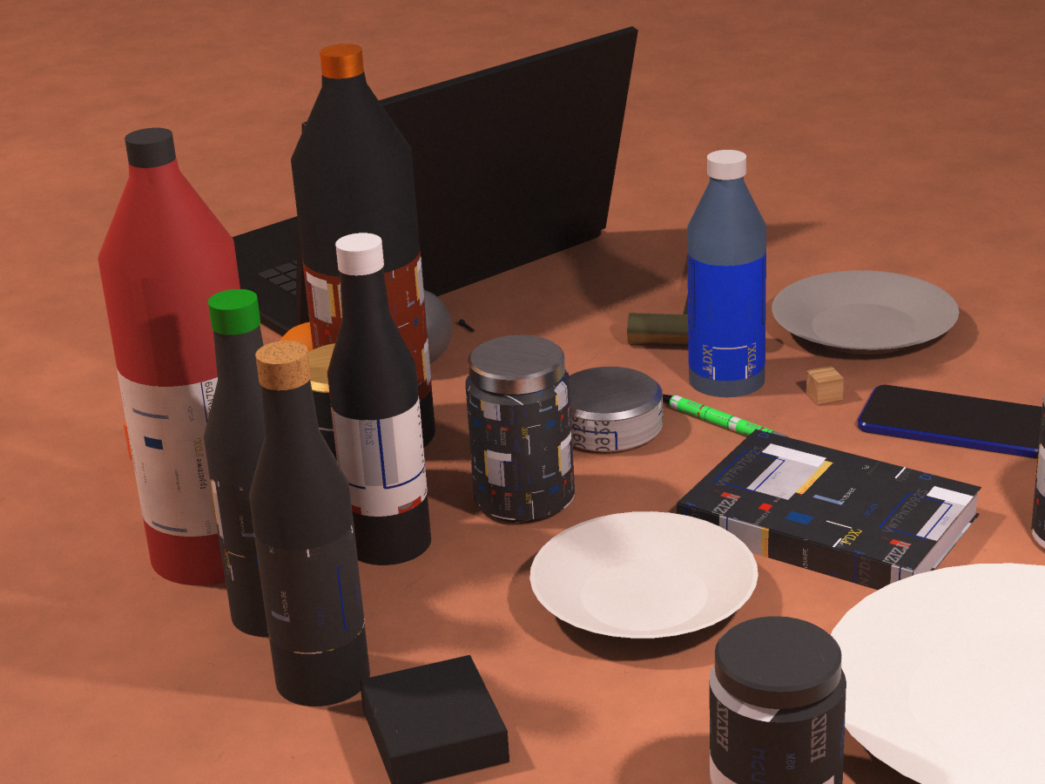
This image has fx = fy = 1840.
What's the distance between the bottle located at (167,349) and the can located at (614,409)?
I get 0.36 meters.
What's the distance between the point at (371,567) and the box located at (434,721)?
I get 0.21 meters.
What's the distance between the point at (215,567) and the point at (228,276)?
I get 0.21 meters.
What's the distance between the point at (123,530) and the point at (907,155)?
I get 0.97 meters.
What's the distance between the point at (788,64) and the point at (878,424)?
I get 0.91 meters.
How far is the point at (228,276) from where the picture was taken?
Its depth is about 1.19 meters.
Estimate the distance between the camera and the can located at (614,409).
About 1.39 meters.
